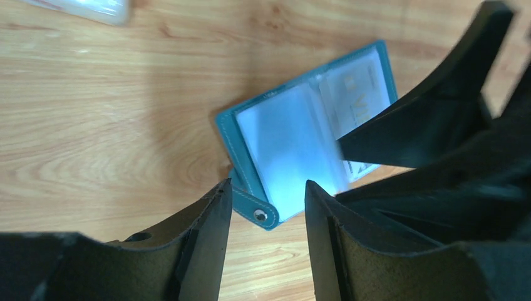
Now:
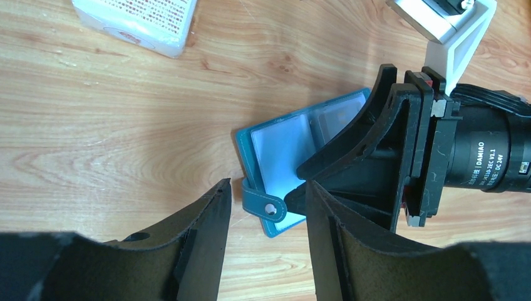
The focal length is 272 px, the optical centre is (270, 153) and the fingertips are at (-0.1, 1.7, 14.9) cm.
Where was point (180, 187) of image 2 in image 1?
[155, 186]
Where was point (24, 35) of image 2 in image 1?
out of view
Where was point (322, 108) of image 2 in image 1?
[324, 73]
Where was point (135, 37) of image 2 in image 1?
[52, 3]
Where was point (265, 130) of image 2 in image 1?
[254, 109]
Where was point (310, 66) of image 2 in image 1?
[306, 17]
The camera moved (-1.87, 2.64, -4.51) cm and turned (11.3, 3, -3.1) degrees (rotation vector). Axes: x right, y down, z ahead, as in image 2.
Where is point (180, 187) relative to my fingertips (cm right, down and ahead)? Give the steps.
Match in image 1: (155, 186)
Lens distortion: small
With the camera's turn undone = (155, 186) rotated by (-11.3, -3, 3.1) degrees = (129, 237)
Shift in x = 129 - 180 = -51 px
Pixels from centre = 129 - 270 = -141 px
Depth = (focal length * move right - pixels from centre * move ahead) / shift = (272 * (-1.87) - (-141) * (-4.51)) / (-51) = (-508.64 - 635.91) / (-51) = -1144.55 / (-51) = 22.4 cm
Right of the camera = (x - centre x) * depth / focal length = (180 - 270) * 22.4 / 272 = -7.4 cm
Down from the camera = (y - centre y) * depth / focal length = (187 - 153) * 22.4 / 272 = 2.8 cm
From the fingertips = (right, down, depth) - fingertips = (-7.4, 2.8, 22.4) - (-0.1, 1.7, 14.9) = (-7.3, 1.1, 7.5) cm
Is that point where the fingertips would close? no
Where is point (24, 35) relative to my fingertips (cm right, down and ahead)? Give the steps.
Match in image 1: out of view, so can't triangulate
Estimated depth ≈ 17.5 cm
Right of the camera ≈ -16.1 cm
Down from the camera ≈ -7.7 cm
From the fingertips = (right, down, depth) - fingertips = (-16.1, -7.7, 17.5) - (-0.1, 1.7, 14.9) = (-16.0, -9.4, 2.6) cm
Is that point where the fingertips would close? no
